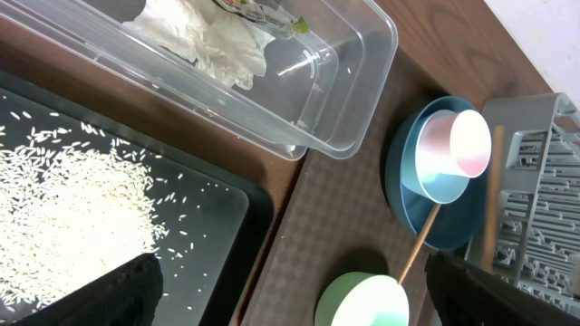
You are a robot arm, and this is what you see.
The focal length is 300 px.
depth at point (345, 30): 27.3 cm.
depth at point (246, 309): 30.6 cm.
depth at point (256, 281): 31.0 cm.
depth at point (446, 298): 8.5 cm.
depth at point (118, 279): 7.3 cm.
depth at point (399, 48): 39.9 cm.
